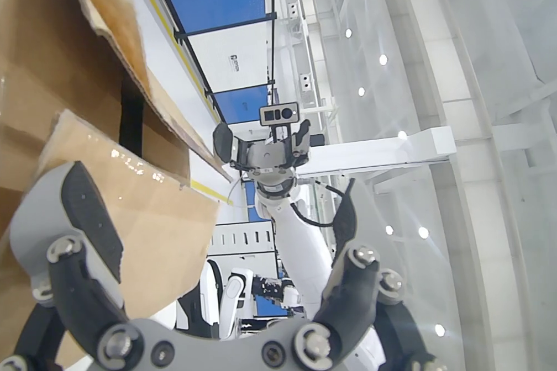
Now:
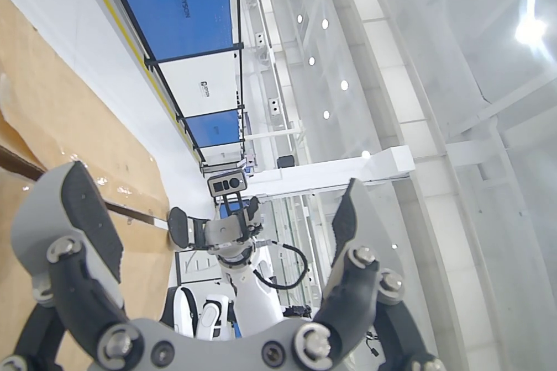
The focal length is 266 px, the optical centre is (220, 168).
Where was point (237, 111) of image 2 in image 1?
[267, 86]
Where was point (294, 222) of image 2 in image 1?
[321, 203]
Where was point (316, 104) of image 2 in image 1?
[351, 80]
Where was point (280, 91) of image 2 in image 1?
[312, 66]
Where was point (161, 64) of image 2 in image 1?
[191, 37]
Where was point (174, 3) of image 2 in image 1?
out of view
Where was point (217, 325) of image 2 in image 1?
[242, 297]
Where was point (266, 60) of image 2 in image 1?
[298, 32]
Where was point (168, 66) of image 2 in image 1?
[197, 39]
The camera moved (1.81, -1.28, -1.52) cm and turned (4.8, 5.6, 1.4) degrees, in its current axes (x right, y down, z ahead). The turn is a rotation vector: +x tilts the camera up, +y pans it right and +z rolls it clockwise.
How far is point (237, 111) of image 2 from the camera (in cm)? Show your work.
Same point in image 1: (267, 86)
Lens distortion: small
Corrected for the turn = (267, 86) rotated by (-4.8, -5.6, -1.4) degrees = (238, 110)
Disparity in x = 238 - 237 = 1 px, too small to triangulate
Depth by eye ~ 422.4 cm
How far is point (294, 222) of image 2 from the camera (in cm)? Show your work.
Same point in image 1: (321, 203)
Lens distortion: small
Corrected for the turn = (321, 203) rotated by (-4.8, -5.6, -1.4) degrees = (294, 222)
Disparity in x = 294 - 294 = 0 px, too small to triangulate
Depth by eye ~ 674.8 cm
